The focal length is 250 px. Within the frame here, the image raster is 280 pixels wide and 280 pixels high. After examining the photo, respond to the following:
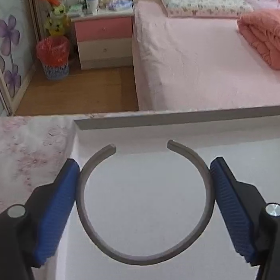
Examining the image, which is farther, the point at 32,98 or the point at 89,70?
the point at 89,70

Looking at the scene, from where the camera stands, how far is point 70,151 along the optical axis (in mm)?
248

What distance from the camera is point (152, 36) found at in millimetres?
1296

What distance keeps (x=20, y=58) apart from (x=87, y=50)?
0.54 m

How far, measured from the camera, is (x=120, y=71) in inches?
74.00

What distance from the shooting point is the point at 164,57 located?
1112 millimetres

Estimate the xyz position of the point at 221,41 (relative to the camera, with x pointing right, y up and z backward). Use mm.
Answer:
(452, 534, -1225)

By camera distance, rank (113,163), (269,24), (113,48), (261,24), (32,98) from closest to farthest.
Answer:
1. (113,163)
2. (269,24)
3. (261,24)
4. (32,98)
5. (113,48)

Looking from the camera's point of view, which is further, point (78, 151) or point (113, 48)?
point (113, 48)

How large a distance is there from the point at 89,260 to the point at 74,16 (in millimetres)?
1817

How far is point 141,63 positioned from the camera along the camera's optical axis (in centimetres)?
126.7

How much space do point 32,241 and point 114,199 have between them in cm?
16.5

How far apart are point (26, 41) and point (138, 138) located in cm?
189.2

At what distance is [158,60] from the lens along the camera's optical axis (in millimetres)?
1087

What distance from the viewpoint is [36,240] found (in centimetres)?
7.0

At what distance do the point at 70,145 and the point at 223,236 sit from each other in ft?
0.58

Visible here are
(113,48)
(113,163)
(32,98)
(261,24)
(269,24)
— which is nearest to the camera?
(113,163)

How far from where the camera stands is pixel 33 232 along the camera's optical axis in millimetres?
73

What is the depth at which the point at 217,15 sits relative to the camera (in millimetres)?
1490

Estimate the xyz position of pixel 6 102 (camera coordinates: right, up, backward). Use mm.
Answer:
(-896, 226, -1457)

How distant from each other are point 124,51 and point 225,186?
1865 mm

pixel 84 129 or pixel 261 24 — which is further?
pixel 261 24

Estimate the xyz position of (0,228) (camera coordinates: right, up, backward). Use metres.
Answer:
(-0.045, -0.030, -0.067)
